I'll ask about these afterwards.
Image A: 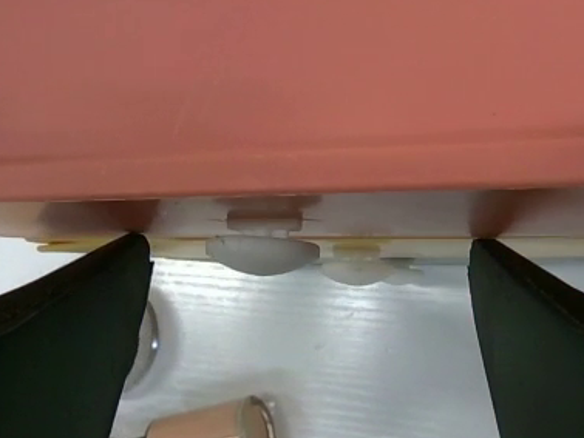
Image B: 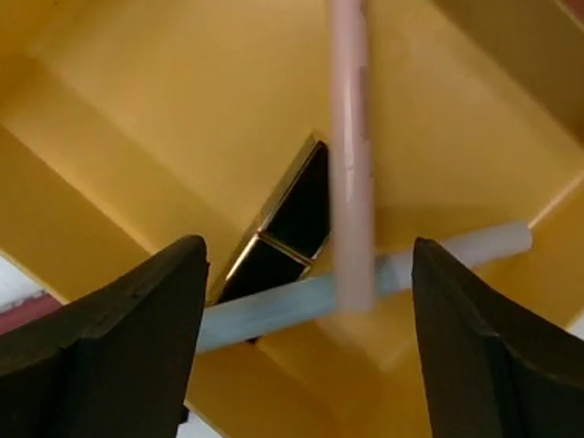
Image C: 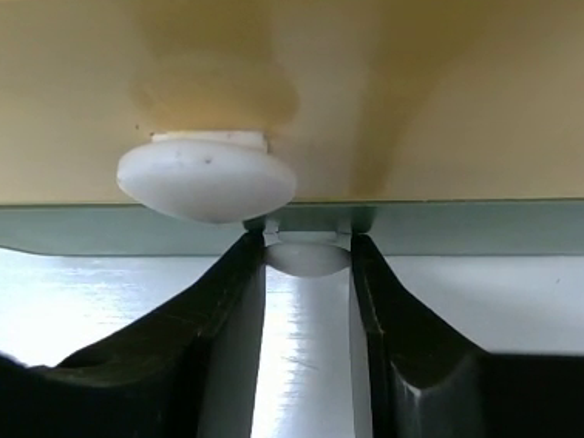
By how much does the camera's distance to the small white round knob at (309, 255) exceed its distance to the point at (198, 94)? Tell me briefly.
6.7 cm more distance.
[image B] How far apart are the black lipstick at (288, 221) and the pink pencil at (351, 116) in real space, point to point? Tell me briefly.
4.1 cm
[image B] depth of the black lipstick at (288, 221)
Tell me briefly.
The depth is 20.3 cm.
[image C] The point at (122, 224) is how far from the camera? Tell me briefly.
About 14.5 cm from the camera.
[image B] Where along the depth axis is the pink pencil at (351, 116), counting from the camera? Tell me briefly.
Close to 19.2 cm.
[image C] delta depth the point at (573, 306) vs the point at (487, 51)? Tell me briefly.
Approximately 10.6 cm.
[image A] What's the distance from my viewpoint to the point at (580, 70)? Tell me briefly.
7.8 cm, roughly.
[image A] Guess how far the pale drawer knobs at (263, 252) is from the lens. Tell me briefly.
Estimated at 15.2 cm.
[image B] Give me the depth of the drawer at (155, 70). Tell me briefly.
That's 20.9 cm.
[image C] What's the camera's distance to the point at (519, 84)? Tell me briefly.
About 6.8 cm from the camera.
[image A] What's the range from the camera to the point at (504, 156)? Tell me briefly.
Roughly 7.4 cm from the viewpoint.
